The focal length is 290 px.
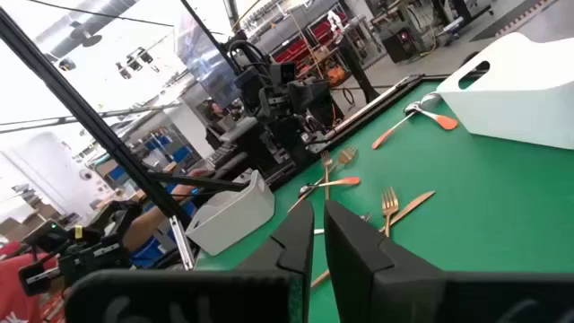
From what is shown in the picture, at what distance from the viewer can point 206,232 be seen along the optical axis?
2.056ft

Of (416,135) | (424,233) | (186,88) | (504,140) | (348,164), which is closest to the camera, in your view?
(424,233)

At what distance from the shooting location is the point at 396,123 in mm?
640

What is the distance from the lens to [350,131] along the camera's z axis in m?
0.761

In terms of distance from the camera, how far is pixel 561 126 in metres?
0.285

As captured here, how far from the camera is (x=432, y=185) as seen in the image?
1.281ft

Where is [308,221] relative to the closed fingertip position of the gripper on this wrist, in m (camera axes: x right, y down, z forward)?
(-0.005, -0.001, -0.021)

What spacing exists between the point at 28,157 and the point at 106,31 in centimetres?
200.5

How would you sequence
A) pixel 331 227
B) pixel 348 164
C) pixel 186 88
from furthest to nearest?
pixel 186 88 → pixel 348 164 → pixel 331 227

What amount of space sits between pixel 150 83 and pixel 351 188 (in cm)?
468.9

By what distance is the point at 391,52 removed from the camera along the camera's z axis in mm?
4882

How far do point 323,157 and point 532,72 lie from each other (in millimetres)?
434

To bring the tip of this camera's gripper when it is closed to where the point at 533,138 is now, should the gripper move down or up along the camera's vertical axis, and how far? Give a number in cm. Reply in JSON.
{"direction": "up", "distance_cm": 4.6}

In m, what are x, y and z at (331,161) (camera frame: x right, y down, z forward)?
(0.093, -0.001, 0.681)

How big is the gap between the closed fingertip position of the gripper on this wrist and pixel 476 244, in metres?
0.245

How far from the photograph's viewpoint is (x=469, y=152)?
40.2 centimetres

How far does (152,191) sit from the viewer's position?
734mm

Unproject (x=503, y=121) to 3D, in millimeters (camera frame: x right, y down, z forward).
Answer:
(256, -49, 349)

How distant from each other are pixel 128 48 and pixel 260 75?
4.565m

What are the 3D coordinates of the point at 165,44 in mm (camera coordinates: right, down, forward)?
(-1909, -1786, 4383)

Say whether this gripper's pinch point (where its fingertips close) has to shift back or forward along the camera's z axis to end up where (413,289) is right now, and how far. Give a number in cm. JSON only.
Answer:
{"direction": "back", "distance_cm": 6.3}

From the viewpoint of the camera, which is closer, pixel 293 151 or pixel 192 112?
pixel 293 151

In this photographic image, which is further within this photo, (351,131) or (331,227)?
(351,131)

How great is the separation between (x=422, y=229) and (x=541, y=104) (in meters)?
0.172

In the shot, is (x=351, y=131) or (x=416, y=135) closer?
(x=416, y=135)

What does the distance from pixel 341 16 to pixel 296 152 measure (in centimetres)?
461.9

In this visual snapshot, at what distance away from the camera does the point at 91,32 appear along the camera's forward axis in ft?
13.159
